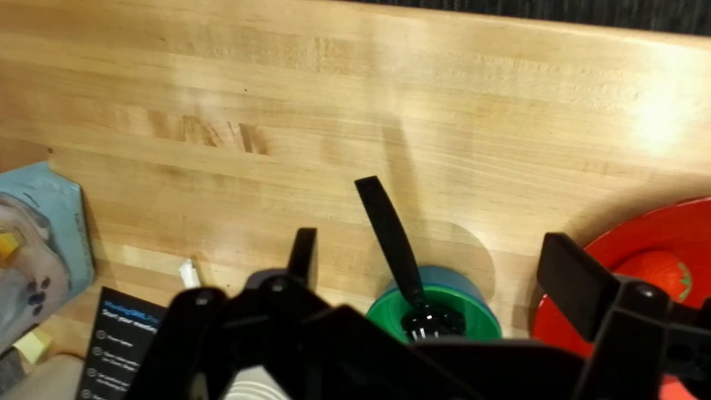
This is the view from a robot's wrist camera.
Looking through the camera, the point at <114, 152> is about 0.41m away.
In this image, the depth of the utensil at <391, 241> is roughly 0.29m.
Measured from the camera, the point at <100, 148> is 0.41m away.
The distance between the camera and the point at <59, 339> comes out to 0.54m.
